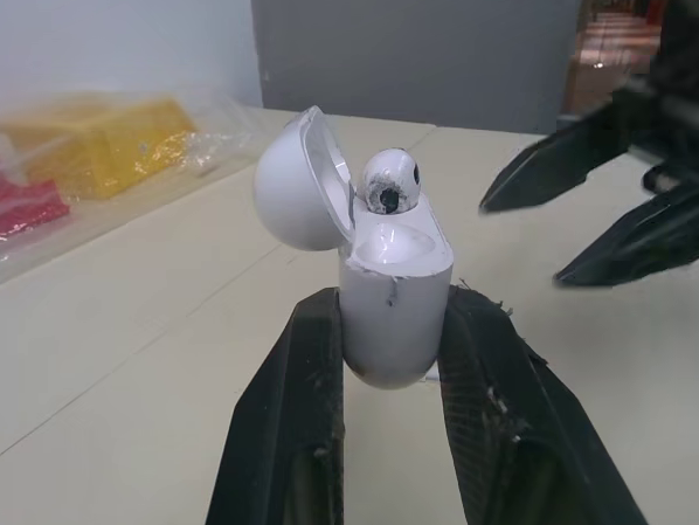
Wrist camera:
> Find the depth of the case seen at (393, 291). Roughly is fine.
75 millimeters
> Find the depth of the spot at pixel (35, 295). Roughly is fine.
330 millimeters
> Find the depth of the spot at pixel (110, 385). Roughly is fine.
250 millimeters
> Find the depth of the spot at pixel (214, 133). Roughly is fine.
513 millimeters
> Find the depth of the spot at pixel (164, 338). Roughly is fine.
281 millimeters
